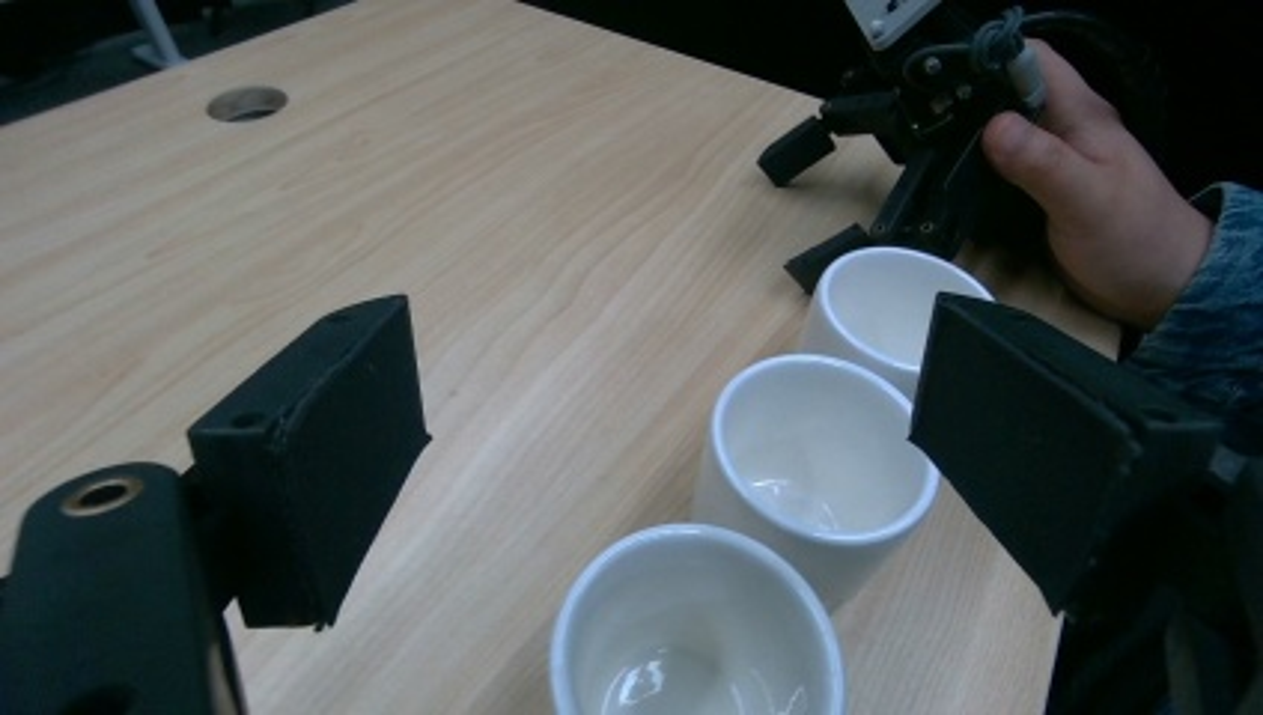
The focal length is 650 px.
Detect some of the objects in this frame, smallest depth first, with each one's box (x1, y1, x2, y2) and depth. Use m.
white ceramic cup: [551, 524, 843, 715]; 0.179 m
white ceramic cup: [691, 355, 938, 611]; 0.212 m

